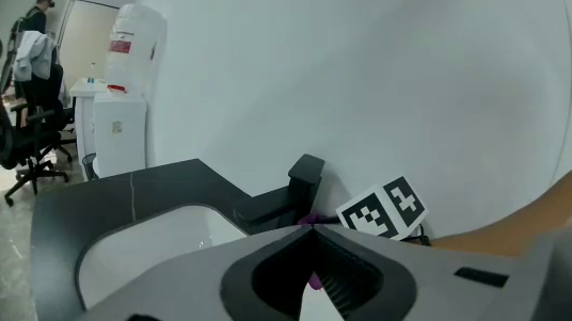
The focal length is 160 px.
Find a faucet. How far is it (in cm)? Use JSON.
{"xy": [287, 204], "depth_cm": 24.2}
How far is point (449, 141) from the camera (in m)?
0.23
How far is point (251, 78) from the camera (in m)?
0.37
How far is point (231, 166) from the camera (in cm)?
42.6
